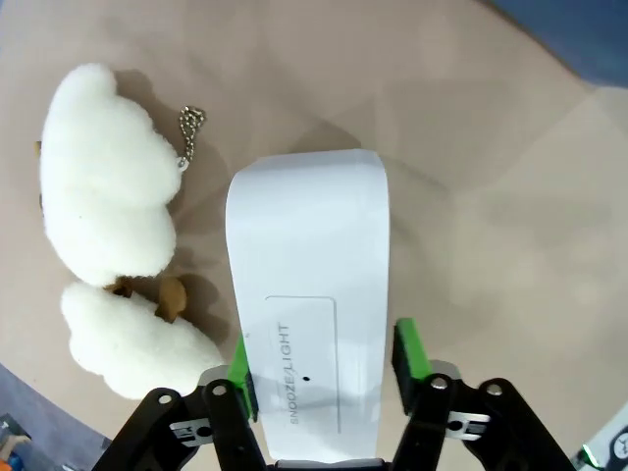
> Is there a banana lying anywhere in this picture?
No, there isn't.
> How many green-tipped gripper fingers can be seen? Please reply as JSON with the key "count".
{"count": 2}
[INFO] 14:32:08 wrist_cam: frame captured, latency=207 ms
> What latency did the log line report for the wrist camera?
207 ms
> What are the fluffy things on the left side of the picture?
White plush toys
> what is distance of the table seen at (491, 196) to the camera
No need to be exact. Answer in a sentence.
The scene depth at the table seen at (491, 196) is 162 mm.
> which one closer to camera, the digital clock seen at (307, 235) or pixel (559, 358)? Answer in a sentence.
From the camera's viewpoint, the closer of the digital clock seen at (307, 235) and pixel (559, 358) is the digital clock seen at (307, 235).
